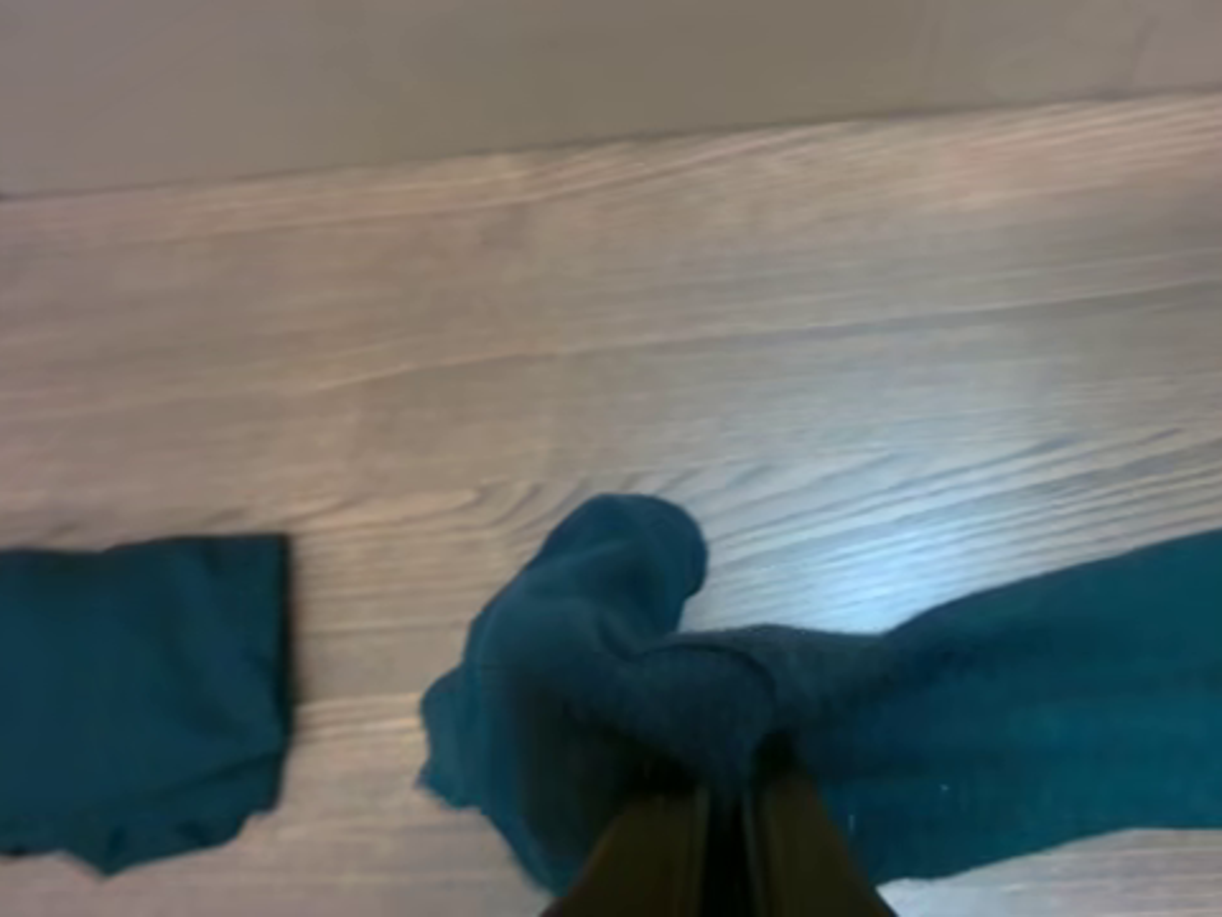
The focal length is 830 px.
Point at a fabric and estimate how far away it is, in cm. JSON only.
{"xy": [100, 661], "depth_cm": 43.9}
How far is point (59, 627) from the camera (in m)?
0.443
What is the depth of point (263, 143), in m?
0.574
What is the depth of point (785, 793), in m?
0.072
